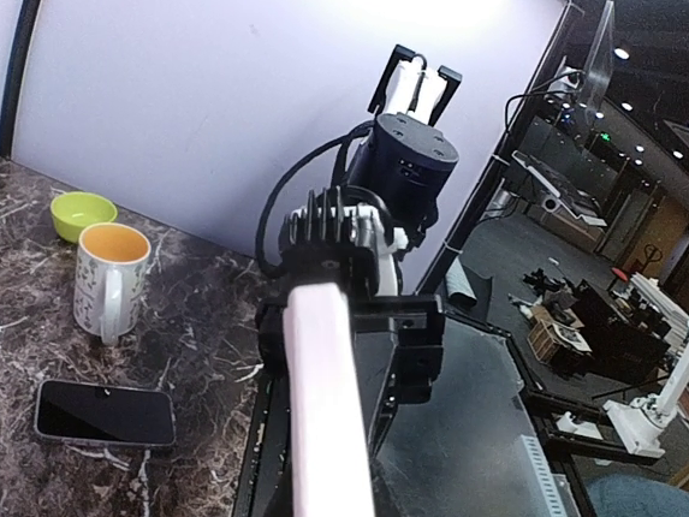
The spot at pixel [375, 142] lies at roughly 24 centimeters from the camera.
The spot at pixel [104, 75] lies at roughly 67 centimeters from the camera.
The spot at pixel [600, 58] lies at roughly 51 centimeters from the camera.
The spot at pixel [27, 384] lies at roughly 33 centimeters from the camera.
